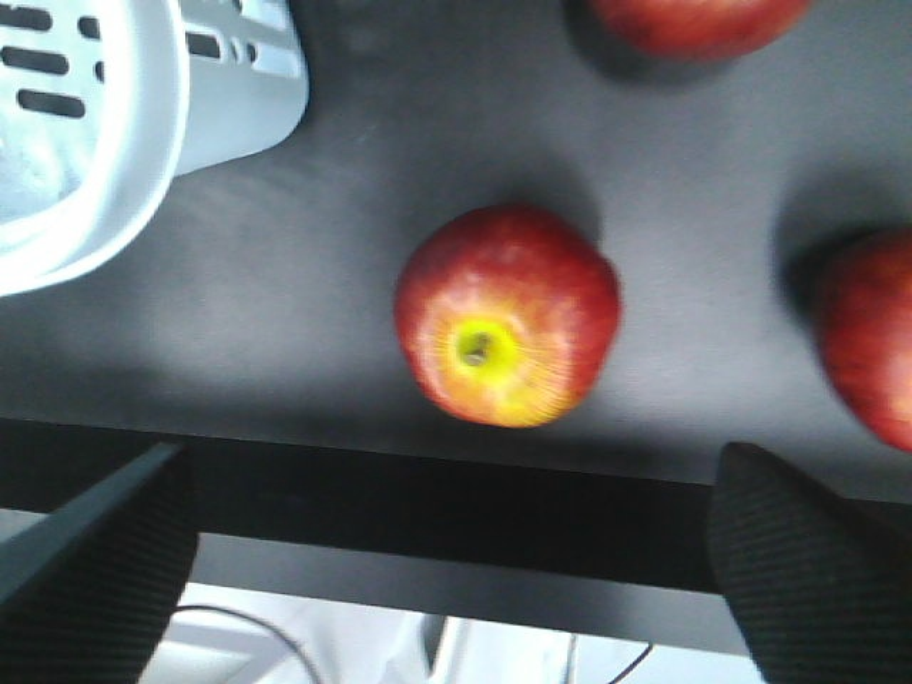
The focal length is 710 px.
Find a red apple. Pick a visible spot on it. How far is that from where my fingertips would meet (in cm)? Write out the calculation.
Where the fingertips would meet: at (456, 501), depth ~ 12.0 cm
Red apple: at (508, 302), depth ~ 20.8 cm
Ahead = object depth - fingertip depth = 20.8 - 12.0 = 8.8 cm
Right of the fingertips ~ 1.5 cm
Down from the fingertips ~ -3.6 cm
Total distance = sqrt(ahead**2 + right**2 + down**2) = sqrt(8.8**2 + 1.5**2 + (-3.6)**2) = 9.6 cm
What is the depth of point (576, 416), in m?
0.300
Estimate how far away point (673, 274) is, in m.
0.276
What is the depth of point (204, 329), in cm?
32.6
